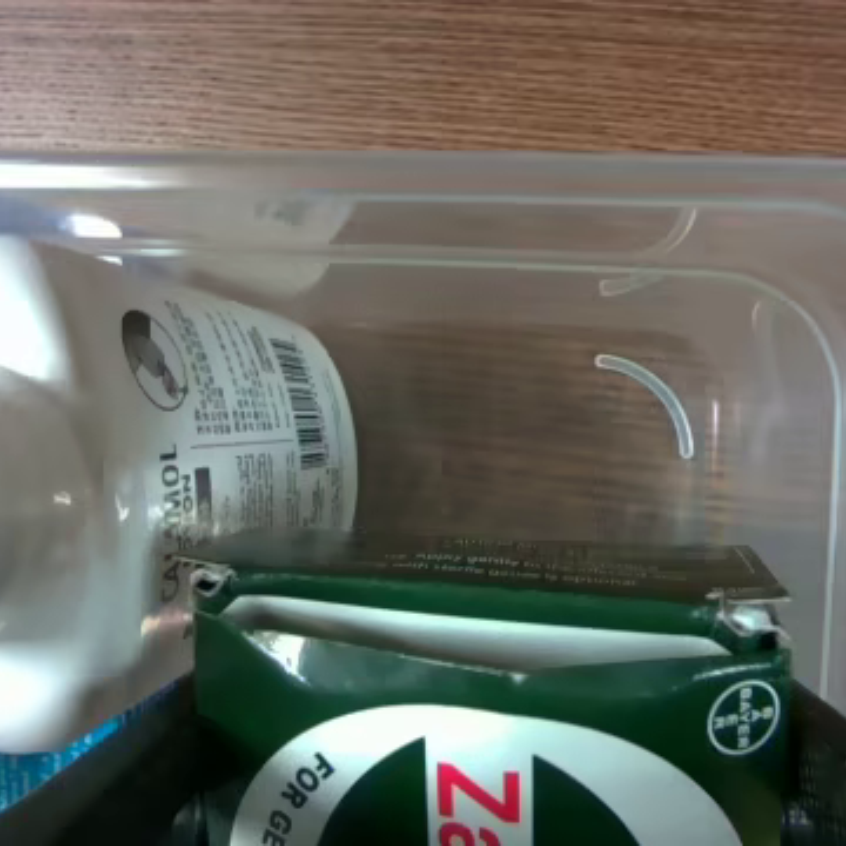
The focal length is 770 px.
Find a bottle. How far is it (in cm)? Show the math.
Position in the image: (97, 419)
Endpoints: (61, 250), (61, 743)
Apparent size = 743 - 250 = 493 px
Real size ≈ 6.0 cm
Depth = focal length · real size / apparent size = 770 · 6.0 / 493 = 9.4 cm
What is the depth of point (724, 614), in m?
0.070
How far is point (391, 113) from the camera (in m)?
0.181
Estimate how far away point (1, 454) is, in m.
0.077
